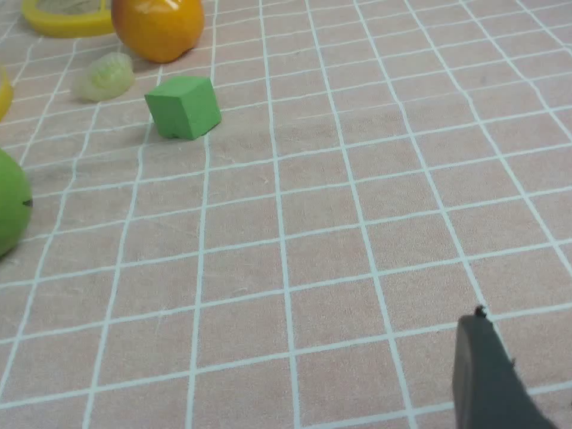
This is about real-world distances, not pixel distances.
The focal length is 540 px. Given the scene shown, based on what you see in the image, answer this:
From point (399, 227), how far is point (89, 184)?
0.712 feet

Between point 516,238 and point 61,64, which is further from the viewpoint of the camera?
point 61,64

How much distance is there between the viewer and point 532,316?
240mm

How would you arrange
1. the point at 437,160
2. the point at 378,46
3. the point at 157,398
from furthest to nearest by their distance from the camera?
1. the point at 378,46
2. the point at 437,160
3. the point at 157,398

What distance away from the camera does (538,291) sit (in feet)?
0.817

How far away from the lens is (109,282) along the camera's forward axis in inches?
12.04

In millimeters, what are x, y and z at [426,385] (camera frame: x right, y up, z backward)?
(60, -73, -225)

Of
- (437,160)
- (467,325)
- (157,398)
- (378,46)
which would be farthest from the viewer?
(378,46)

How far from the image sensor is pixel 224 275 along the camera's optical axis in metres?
0.294

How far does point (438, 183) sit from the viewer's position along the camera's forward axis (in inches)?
12.56

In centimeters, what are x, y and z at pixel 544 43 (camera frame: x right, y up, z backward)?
(20.7, 13.7, -42.6)

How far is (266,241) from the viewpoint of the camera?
1.013 ft

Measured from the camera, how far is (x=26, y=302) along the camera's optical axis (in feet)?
1.002

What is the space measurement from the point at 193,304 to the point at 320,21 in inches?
13.74

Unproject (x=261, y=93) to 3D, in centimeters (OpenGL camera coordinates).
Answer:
(-2.0, 9.8, -44.2)

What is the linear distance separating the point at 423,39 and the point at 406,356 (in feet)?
1.054

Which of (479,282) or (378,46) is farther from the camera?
(378,46)

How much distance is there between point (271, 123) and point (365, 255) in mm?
158

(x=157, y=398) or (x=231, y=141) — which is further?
(x=231, y=141)

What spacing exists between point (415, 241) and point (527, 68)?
0.206m

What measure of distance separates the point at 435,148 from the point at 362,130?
0.055 m

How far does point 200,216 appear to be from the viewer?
33.5cm

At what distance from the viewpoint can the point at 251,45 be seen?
51.4 centimetres
